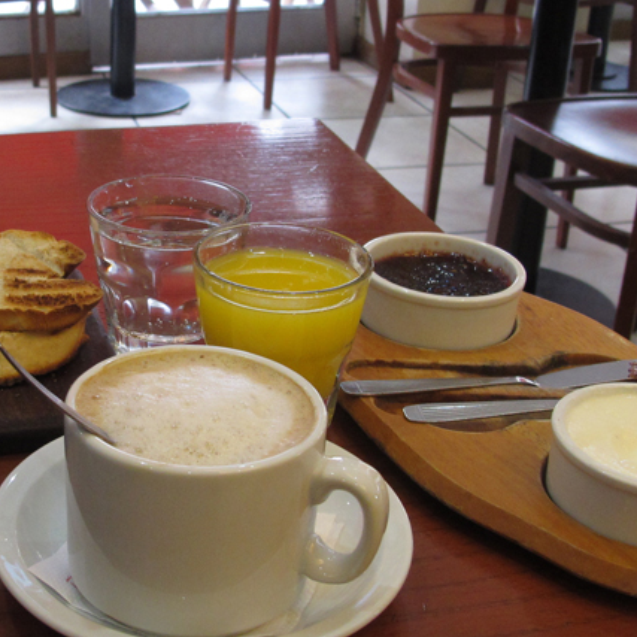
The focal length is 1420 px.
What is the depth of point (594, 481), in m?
0.551
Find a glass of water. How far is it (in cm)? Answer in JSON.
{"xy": [155, 252], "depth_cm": 68.3}
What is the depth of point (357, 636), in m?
0.523
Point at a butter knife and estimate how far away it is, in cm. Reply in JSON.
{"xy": [513, 381], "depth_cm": 64.9}
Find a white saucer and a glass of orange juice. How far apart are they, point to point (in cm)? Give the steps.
White saucer: pixel (45, 533), depth ≈ 55.8 cm
Glass of orange juice: pixel (284, 296), depth ≈ 59.6 cm
Difference across the image ≈ 13.5 cm
Depth difference = 59.6 - 55.8 = 3.8 cm
Distance = √(difference across the image² + depth difference²) = √(13.5² + 3.8²) = 14.0 cm
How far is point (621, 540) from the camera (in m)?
0.549
